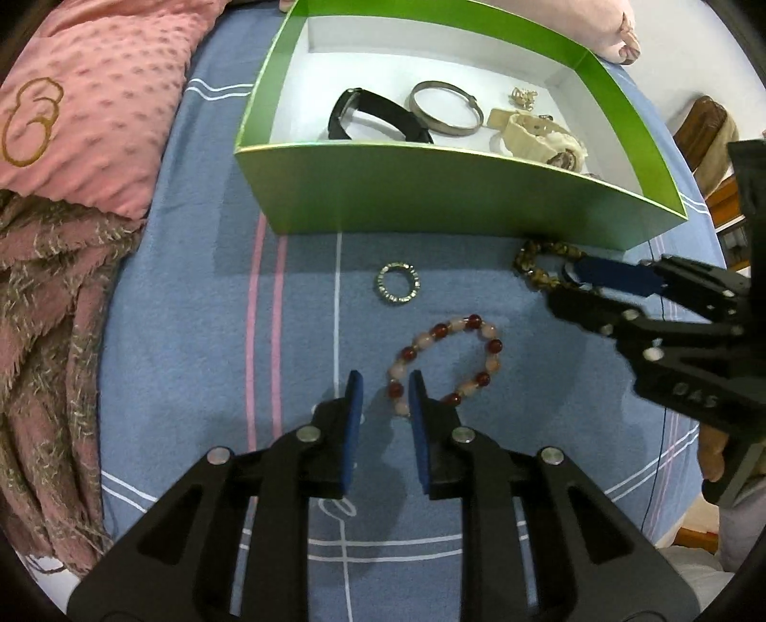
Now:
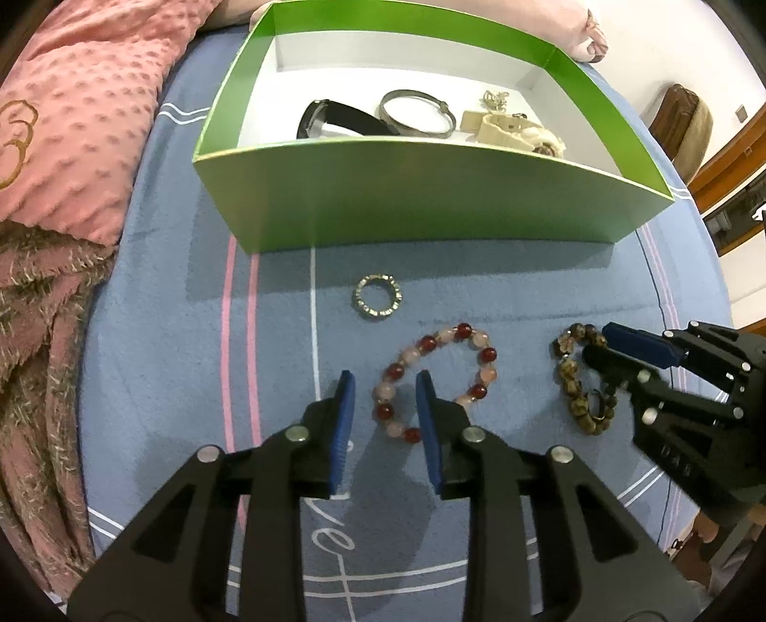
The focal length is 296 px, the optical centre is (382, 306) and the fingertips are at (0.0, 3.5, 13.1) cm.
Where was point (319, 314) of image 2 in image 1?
[342, 296]
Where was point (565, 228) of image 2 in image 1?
[578, 234]
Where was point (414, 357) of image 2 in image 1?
[427, 342]
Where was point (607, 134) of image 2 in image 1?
[629, 141]
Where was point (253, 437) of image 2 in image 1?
[273, 407]
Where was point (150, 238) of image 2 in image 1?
[178, 213]
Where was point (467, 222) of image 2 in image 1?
[485, 225]
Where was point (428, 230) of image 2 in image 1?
[448, 228]
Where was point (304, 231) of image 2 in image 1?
[332, 218]
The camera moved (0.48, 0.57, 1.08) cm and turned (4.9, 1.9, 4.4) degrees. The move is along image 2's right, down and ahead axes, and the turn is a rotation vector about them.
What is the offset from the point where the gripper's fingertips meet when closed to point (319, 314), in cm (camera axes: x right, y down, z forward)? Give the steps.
In image 1: (342, 296)
Lens distortion: too large to triangulate
Depth by eye ~ 13.8 cm
Right of the camera = (x - centre x) * depth / focal length = (319 - 382) * 13.8 / 296 = -2.9 cm
Down from the camera = (y - centre y) * depth / focal length = (314 - 306) * 13.8 / 296 = 0.4 cm
Offset = (right, down, depth) - fingertips = (-2.9, 0.4, 13.8) - (0.0, 3.5, 13.1) = (-2.9, -3.1, 0.7) cm
Is that point where the fingertips would close? no
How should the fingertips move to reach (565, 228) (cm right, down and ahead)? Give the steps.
In image 1: (578, 234)
Lens distortion: too large to triangulate
Depth by eye ~ 15.7 cm
Right of the camera ~ 11.6 cm
Down from the camera ~ -4.9 cm
Offset = (right, down, depth) - fingertips = (11.6, -4.9, 15.7) - (0.0, 3.5, 13.1) = (11.6, -8.4, 2.6) cm
Is that point where the fingertips would close? no
